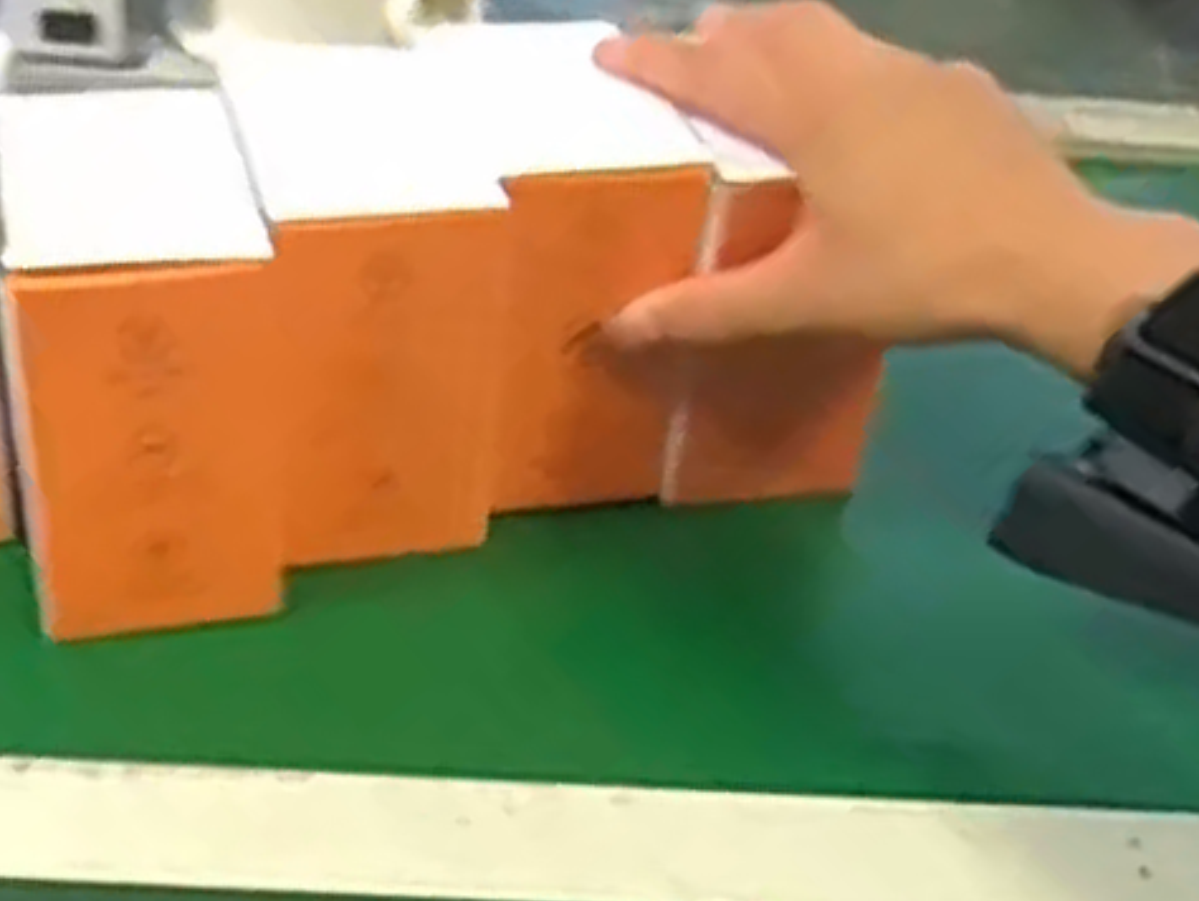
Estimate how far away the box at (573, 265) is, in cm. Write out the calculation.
Endpoints: (546, 25), (623, 504)
Physical span ≈ 14.4 cm
Span in the image = √((623 - 546)² + (504 - 25)²) = 485 px
Focal length ≈ 1800 px
Depth = focal length × physical span / span in the image = 1800 × 14.4 / 485 = 53.4 cm
